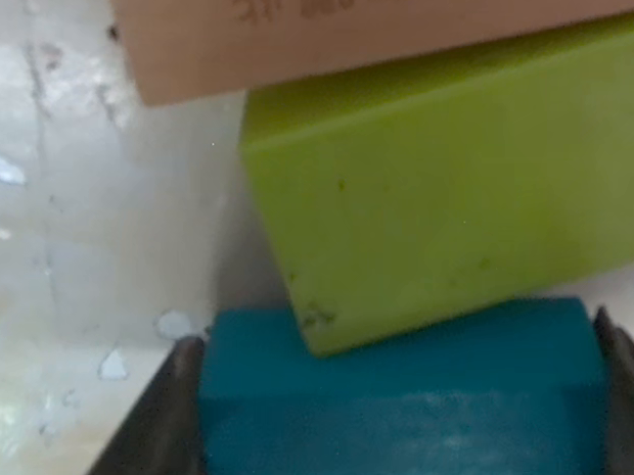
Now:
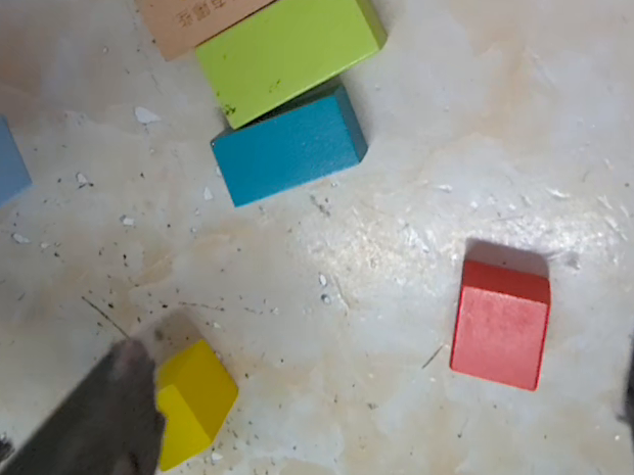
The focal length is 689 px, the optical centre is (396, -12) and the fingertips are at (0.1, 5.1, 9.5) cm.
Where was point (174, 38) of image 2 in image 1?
[196, 42]
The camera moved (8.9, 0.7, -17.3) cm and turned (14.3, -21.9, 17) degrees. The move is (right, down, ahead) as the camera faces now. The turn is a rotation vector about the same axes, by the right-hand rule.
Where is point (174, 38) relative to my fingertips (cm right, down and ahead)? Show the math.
Same point in image 1: (196, 42)
Lens distortion: small
With the camera's turn undone = (196, 42) rotated by (-14.3, 21.9, -17) degrees = (510, 237)
Disparity in x = 510 - 174 = 336 px
Pixels from centre = 510 - 396 = 114 px
Depth = (focal length * move right - pixels from centre * move ahead) / disparity = (689 * 8.9 - 114 * (-17.3)) / 336 = (6132.1 - (-1972.2)) / 336 = 8104.3 / 336 = 24.1 cm
Right of the camera: about -7.8 cm
Down from the camera: about 1.6 cm
Offset = (right, down, depth) - fingertips = (-7.8, 1.6, 24.1) - (0.1, 5.1, 9.5) = (-7.9, -3.5, 14.6) cm
Between the fingers? no
